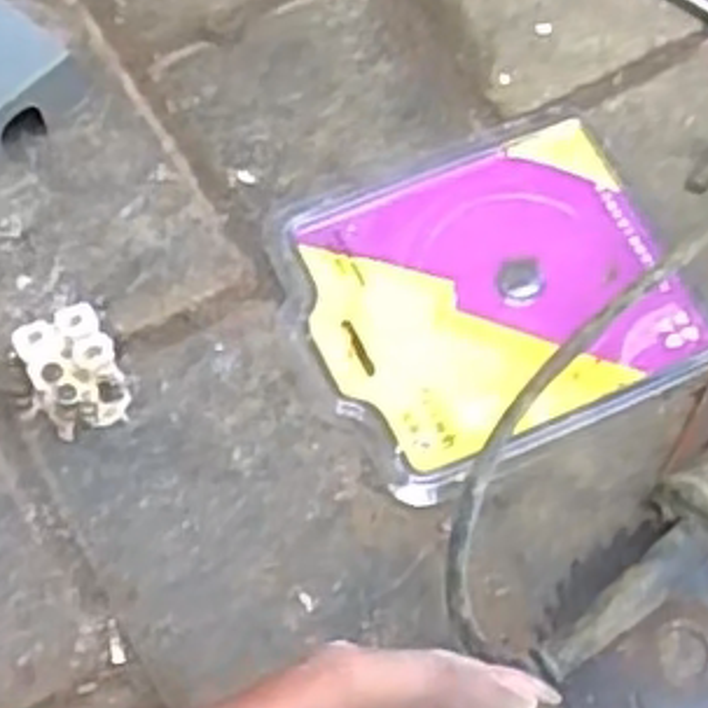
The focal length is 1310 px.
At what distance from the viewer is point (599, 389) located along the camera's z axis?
52.8 centimetres

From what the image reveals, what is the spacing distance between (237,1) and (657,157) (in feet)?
0.69

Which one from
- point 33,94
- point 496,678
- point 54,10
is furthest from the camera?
point 54,10

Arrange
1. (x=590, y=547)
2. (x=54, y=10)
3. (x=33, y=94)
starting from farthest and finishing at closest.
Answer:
(x=54, y=10)
(x=33, y=94)
(x=590, y=547)

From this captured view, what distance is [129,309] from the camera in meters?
0.55

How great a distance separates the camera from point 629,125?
0.60 metres

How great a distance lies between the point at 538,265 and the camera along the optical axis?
553 millimetres

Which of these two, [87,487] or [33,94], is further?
[33,94]

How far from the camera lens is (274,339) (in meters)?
0.54

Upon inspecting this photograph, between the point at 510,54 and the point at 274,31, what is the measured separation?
11.0 cm

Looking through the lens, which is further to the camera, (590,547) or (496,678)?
(590,547)

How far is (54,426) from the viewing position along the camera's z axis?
1.700 ft

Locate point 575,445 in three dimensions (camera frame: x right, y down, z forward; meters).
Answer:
(0.090, 0.037, 0.523)

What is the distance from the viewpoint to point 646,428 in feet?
1.73

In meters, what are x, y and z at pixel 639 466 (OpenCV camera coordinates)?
(0.114, 0.045, 0.518)

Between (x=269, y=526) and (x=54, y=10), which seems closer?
(x=269, y=526)

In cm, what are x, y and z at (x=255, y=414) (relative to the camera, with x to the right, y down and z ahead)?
(-3.9, 2.5, 52.9)

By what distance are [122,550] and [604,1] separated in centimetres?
34.2

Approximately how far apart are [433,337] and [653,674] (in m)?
0.16

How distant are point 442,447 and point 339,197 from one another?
12.6 centimetres

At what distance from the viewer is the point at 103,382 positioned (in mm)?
520

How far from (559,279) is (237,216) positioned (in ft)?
0.47

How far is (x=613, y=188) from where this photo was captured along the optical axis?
57.9cm
